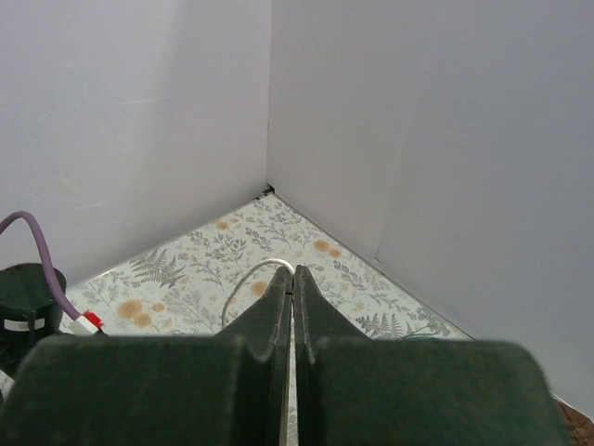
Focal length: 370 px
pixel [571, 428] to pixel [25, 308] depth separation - 7.7 in
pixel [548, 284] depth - 24.1 in
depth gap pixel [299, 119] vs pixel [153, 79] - 7.7 in
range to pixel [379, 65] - 26.7 in
